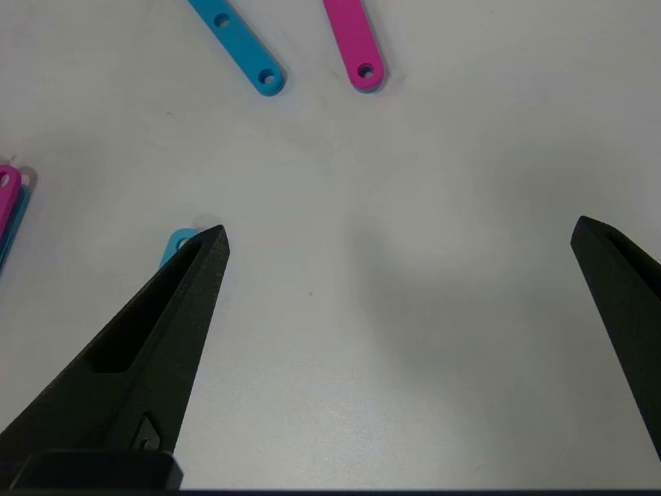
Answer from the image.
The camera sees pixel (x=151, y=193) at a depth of 26.9 cm.
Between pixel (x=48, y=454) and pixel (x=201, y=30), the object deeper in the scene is pixel (x=201, y=30).
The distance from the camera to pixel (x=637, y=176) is 21.3 cm.
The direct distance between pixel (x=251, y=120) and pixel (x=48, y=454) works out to 22.6 cm.
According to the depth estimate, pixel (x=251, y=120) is 26.5 cm from the camera.
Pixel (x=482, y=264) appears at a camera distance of 22.1 cm.
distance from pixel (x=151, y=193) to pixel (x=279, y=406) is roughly 14.2 cm
